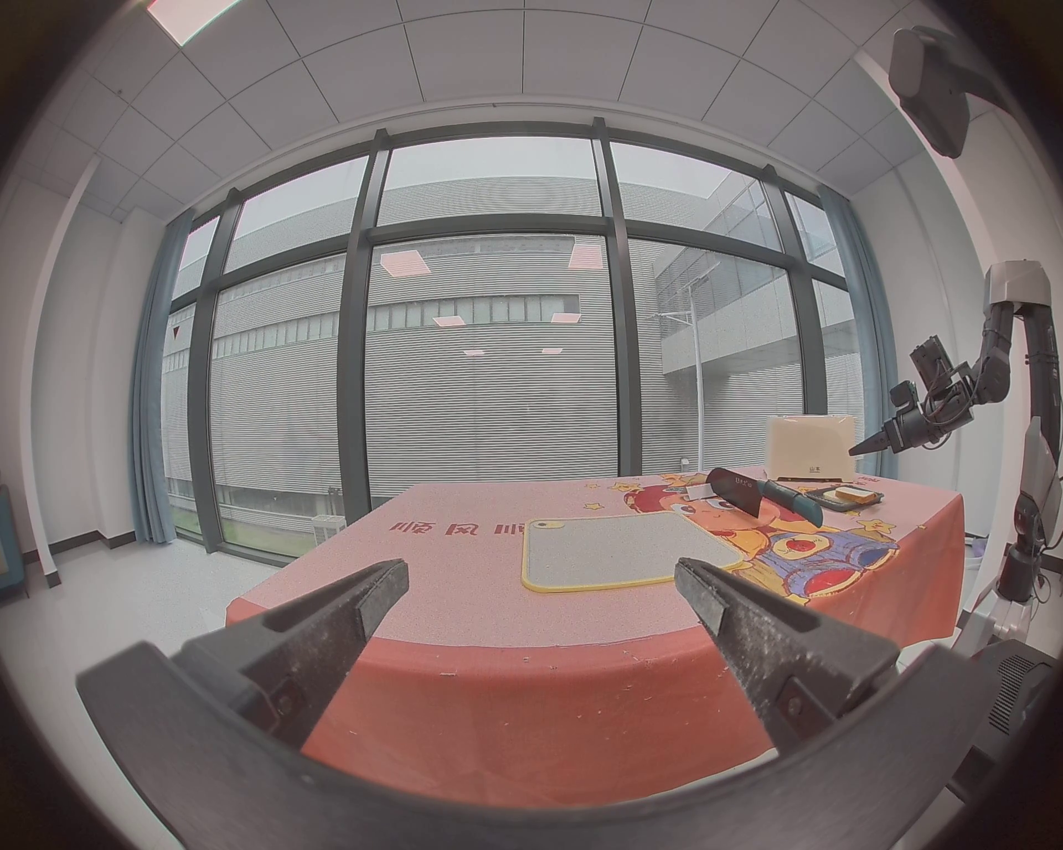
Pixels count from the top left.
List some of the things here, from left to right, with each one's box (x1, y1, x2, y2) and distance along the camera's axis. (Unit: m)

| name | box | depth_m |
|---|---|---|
| gray cutting board | [522, 511, 742, 592] | 0.341 |
| knife with green handle | [708, 468, 823, 527] | 0.415 |

